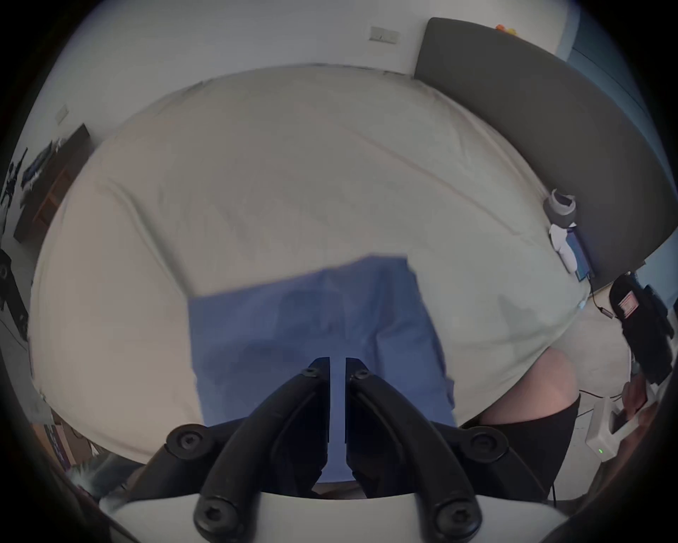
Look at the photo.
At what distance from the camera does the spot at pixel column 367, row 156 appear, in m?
0.445 metres
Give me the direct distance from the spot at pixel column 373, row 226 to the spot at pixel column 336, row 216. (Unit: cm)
7.2 centimetres
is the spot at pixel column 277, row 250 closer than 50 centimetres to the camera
yes
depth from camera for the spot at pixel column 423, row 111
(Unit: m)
0.522 metres
